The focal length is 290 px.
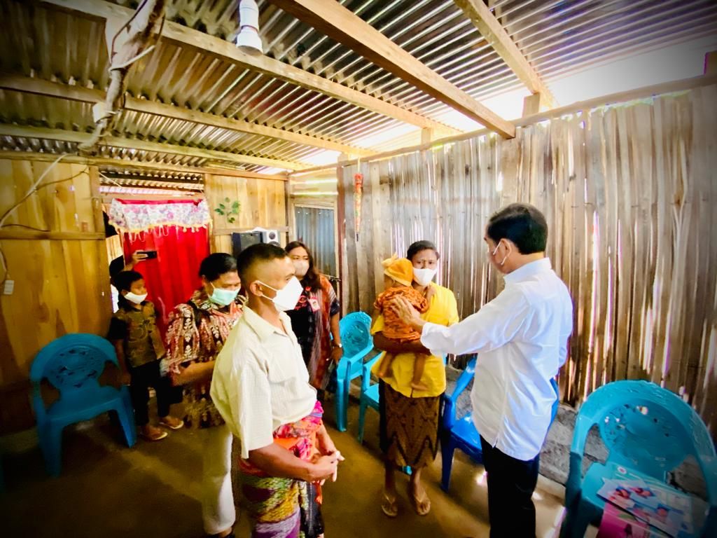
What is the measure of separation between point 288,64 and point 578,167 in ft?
8.81

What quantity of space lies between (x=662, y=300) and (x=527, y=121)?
194 centimetres

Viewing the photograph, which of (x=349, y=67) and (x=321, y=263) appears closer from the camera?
(x=349, y=67)

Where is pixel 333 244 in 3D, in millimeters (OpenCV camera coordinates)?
(-480, -480, 5629)

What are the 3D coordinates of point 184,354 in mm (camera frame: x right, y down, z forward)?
(-1230, 606, 2059)

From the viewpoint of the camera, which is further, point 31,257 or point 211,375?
point 31,257

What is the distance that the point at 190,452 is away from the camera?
10.8 ft

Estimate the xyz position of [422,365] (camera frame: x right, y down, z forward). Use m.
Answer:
(0.51, 0.76, 2.30)

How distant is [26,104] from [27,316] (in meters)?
2.45

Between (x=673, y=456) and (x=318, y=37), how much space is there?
3.90m

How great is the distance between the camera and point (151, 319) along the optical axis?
11.7ft

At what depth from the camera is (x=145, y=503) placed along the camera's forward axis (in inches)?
105

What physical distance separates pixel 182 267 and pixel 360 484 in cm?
398

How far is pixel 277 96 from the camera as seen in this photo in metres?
3.25

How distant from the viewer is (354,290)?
16.2 ft

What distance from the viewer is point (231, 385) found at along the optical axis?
136 cm

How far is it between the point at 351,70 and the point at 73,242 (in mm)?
3960

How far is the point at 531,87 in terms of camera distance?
272 centimetres

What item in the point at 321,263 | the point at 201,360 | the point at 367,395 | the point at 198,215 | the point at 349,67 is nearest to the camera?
the point at 201,360

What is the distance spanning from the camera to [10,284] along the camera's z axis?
330cm

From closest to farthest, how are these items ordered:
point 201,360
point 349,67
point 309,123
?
point 201,360, point 349,67, point 309,123

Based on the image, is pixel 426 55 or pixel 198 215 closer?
pixel 426 55

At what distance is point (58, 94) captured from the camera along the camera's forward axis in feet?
8.74
